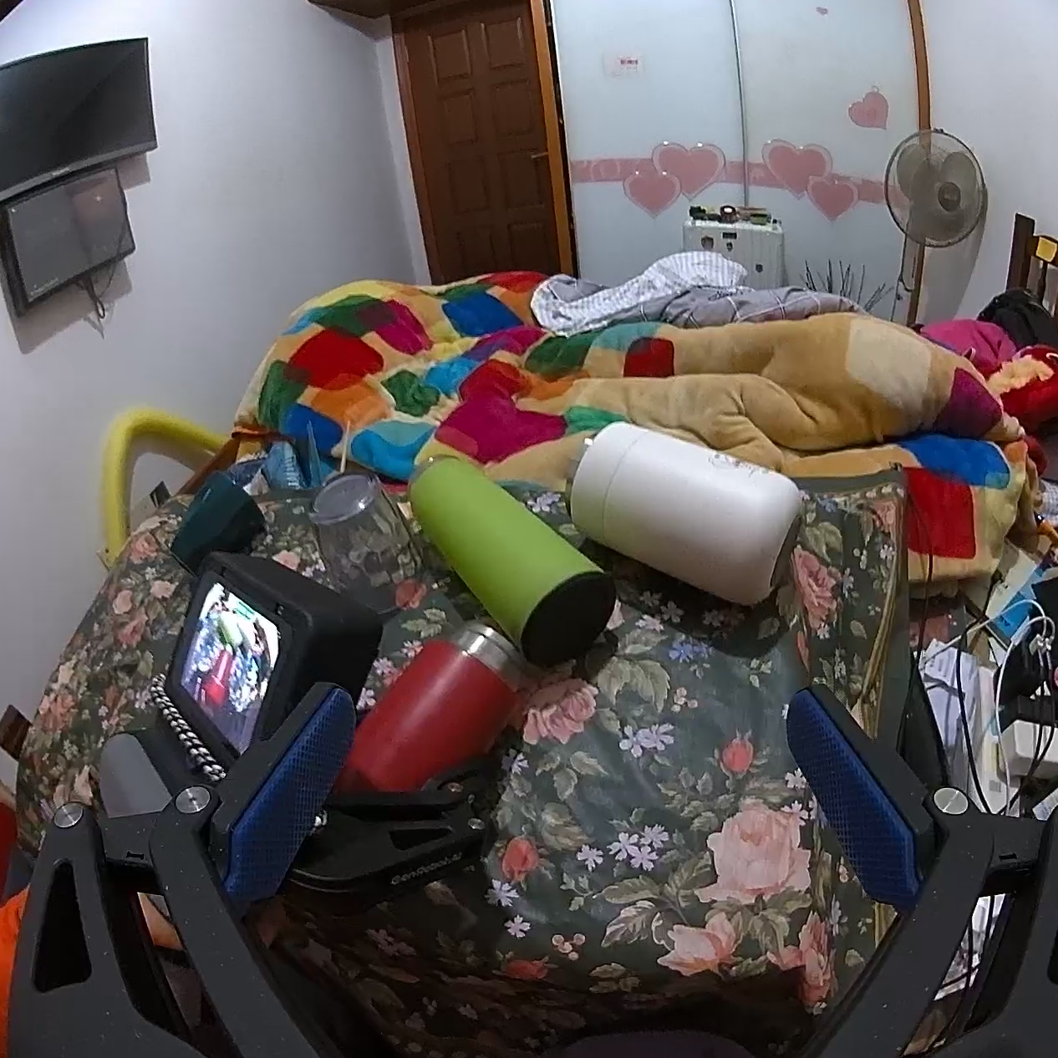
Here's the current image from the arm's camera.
Question: If the image centre were the origin and the x-axis pointed right, would the white tumbler seen at (714, 519)'s x value be positive or negative?
Answer: Positive.

Question: Cutting away the image from the top down, is the white tumbler seen at (714, 519) gone before the red tumbler seen at (445, 711)?
Answer: Yes.

Question: Which side of the red tumbler seen at (445, 711) would I tap, left or right as seen in the image, to move it farther from the white tumbler seen at (714, 519)?
Answer: Right.

